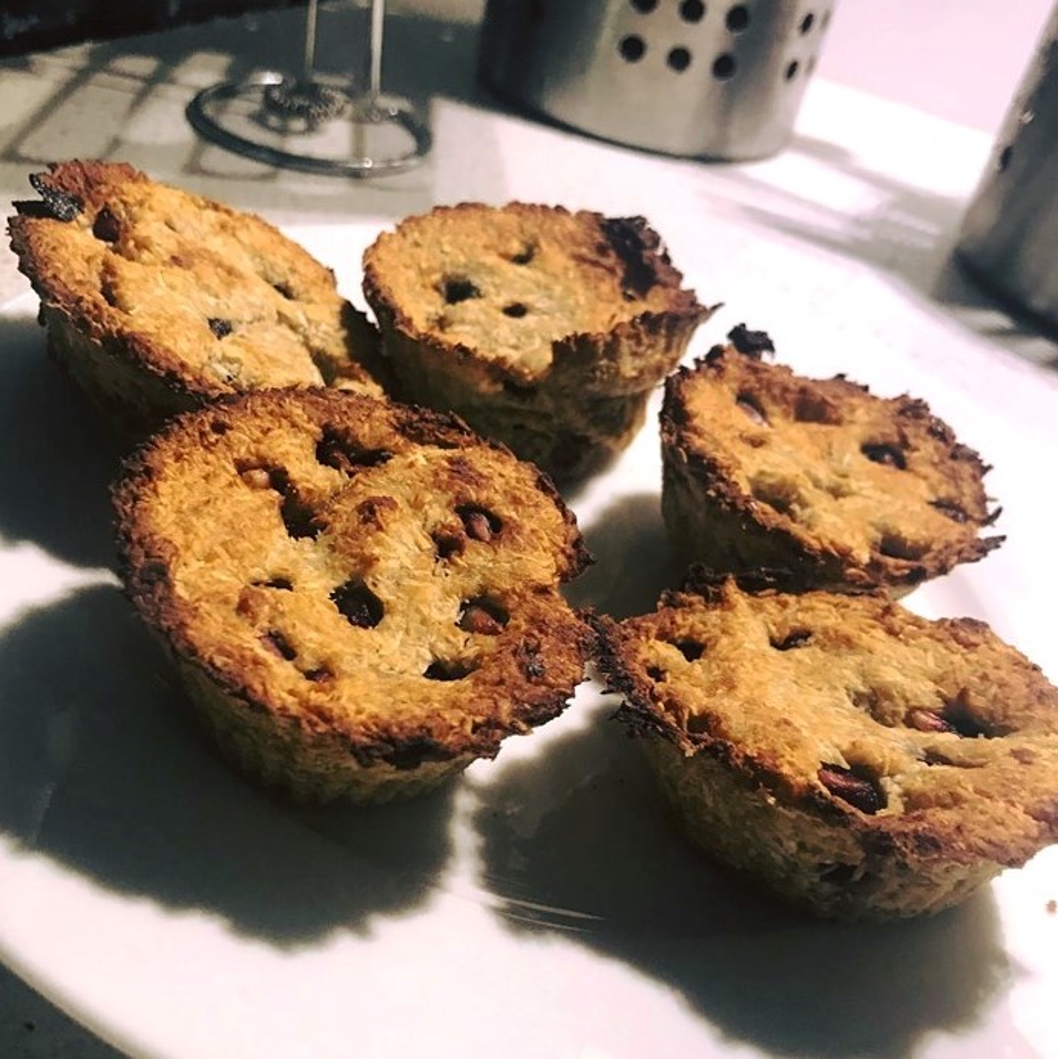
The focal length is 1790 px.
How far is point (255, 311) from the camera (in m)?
0.29
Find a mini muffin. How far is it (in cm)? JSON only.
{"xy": [350, 587], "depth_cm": 24.8}
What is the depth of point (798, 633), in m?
0.26
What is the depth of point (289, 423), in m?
0.26
